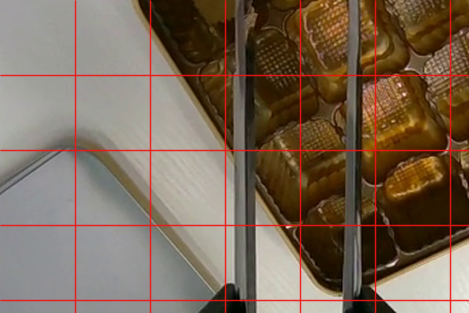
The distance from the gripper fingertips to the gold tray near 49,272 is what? about 9.4 inches
